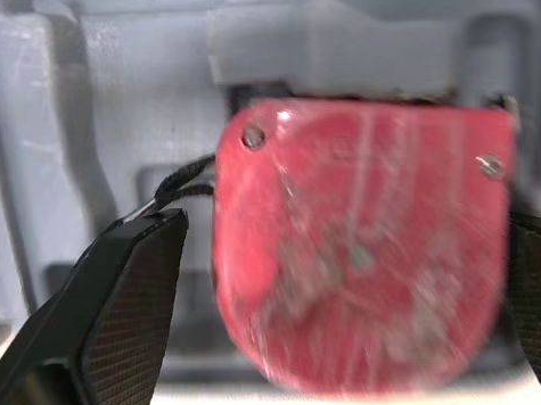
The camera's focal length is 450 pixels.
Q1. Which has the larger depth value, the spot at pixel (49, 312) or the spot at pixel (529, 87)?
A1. the spot at pixel (529, 87)

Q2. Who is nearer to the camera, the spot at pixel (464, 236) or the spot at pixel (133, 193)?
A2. The closer one is the spot at pixel (464, 236).

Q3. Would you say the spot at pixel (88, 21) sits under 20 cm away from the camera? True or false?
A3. true

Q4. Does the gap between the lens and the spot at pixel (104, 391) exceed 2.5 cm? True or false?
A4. true

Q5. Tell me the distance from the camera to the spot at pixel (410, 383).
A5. 8.1 cm.

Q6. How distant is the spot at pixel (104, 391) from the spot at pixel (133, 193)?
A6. 4.7 cm or so.

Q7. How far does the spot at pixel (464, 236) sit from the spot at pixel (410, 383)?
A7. Close to 2.9 cm.

